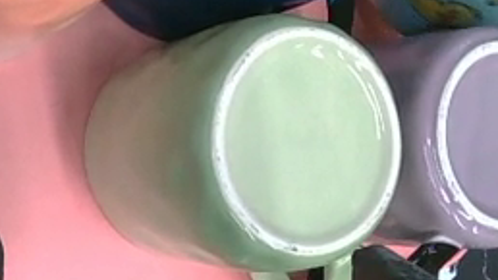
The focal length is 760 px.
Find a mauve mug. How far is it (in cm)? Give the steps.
Position in the image: (479, 99)
Opposite edges: (467, 30), (476, 248)
Size in pixels = sqrt((476 - 467)**2 + (248 - 30)**2) = 218 px
Real size ~ 7.8 cm
Distance from the camera = focal length * real size / size in pixels = 760 * 7.8 / 218 = 27.2 cm
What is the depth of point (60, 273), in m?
0.284
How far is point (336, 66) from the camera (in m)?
0.237
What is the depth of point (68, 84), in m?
0.288
